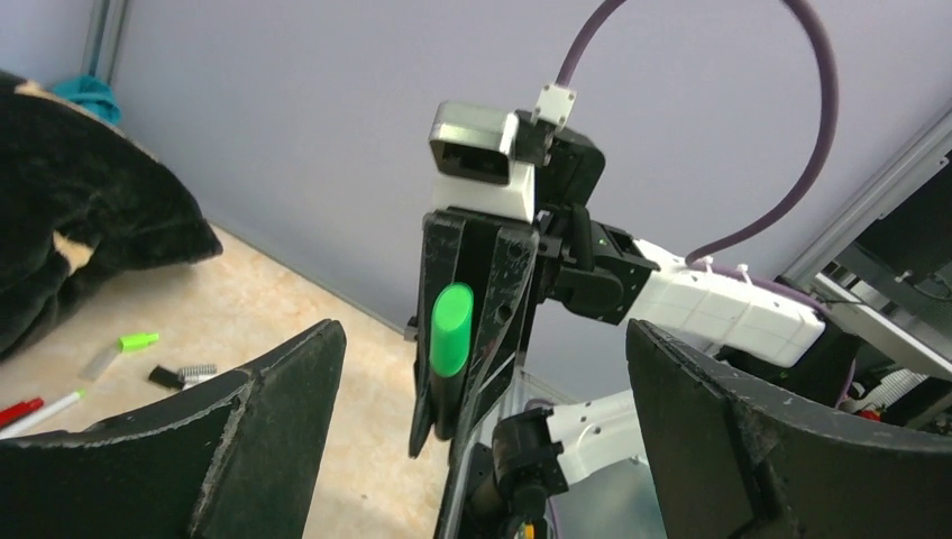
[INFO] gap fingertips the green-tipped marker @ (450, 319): 2.0 in
